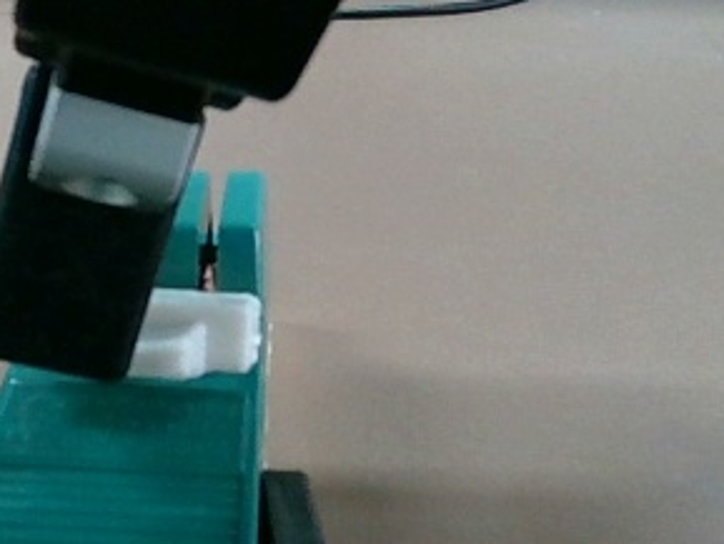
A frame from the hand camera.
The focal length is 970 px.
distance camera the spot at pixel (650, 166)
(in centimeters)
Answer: 34.9 centimeters
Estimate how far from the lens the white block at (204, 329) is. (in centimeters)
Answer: 15.7 centimeters
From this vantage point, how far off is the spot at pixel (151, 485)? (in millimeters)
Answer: 137 millimeters
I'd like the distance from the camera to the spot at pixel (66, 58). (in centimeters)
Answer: 11.3 centimeters
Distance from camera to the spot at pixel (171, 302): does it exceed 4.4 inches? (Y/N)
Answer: Y
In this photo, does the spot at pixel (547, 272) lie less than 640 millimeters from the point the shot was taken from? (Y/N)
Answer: Y
